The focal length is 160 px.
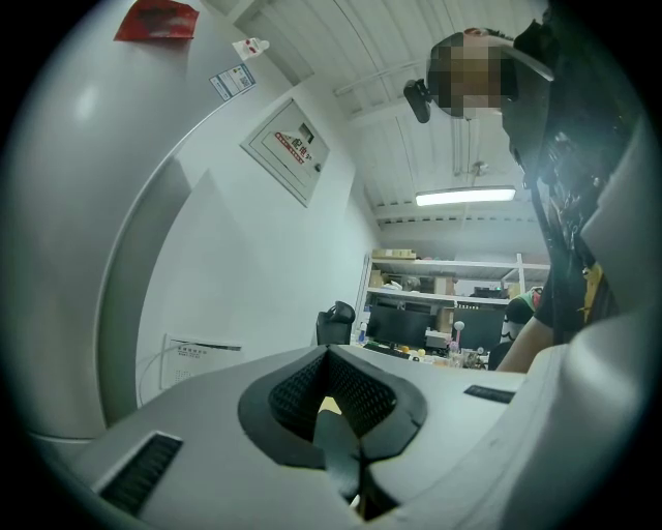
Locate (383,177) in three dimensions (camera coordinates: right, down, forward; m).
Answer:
(0.753, -1.225, 1.954)

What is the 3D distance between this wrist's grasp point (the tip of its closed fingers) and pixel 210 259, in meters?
0.578

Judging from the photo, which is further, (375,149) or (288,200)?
(375,149)

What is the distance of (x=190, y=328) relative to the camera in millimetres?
419

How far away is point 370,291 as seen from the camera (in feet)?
6.782

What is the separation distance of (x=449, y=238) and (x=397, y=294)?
144.4 cm

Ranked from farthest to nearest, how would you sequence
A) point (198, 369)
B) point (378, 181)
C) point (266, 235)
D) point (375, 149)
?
1. point (378, 181)
2. point (375, 149)
3. point (266, 235)
4. point (198, 369)

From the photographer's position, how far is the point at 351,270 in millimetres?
1880

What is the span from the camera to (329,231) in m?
1.082

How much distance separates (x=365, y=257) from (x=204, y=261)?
2017mm

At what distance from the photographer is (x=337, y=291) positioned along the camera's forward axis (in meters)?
1.626

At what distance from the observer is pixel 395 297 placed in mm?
2173

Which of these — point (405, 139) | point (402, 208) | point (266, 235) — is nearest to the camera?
point (266, 235)

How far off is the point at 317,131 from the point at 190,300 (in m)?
1.210

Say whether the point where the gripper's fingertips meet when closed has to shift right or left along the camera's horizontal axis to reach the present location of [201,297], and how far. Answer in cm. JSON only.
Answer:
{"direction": "left", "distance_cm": 46.3}

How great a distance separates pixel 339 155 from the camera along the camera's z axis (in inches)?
44.83

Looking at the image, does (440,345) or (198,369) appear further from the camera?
(440,345)

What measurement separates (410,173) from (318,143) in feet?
4.838

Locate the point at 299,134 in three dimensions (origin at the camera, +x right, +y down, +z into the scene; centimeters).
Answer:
(-17.9, -78.3, 76.2)

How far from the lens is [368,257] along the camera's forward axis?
221.5 centimetres

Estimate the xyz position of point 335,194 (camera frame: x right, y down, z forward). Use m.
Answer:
(0.047, -0.535, 1.116)

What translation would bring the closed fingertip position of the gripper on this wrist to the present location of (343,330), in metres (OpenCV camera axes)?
(0.117, 0.517, 1.177)

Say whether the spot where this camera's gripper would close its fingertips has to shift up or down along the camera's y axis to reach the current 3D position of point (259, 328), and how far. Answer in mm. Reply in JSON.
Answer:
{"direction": "down", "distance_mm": 242}

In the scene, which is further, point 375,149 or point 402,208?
point 402,208

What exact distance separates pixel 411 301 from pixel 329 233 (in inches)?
72.02

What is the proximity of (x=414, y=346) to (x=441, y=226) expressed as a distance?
2142 mm

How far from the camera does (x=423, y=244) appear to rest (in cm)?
255.9
